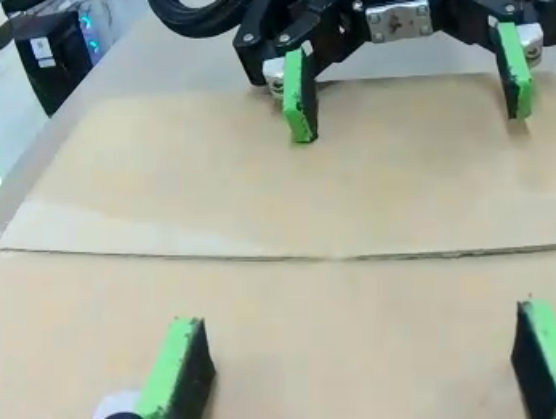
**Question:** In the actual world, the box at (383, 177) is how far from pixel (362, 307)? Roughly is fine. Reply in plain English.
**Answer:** Estimated: 73 mm.

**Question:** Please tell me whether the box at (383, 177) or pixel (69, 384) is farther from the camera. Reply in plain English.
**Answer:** The box at (383, 177), it's more distant.

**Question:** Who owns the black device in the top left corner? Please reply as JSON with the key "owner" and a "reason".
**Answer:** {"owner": null, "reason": "The photo can't show who owns the device."}

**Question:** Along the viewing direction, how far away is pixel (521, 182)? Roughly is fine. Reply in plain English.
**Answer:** 203 mm from the camera.

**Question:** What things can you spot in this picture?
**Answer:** Green-and-black gripper fingers, robot arm parts, cardboard-like surface, black device, black cable

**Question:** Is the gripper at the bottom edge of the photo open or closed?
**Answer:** Open

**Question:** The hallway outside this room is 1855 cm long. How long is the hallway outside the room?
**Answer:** The hallway outside the room is 1855 cm long.

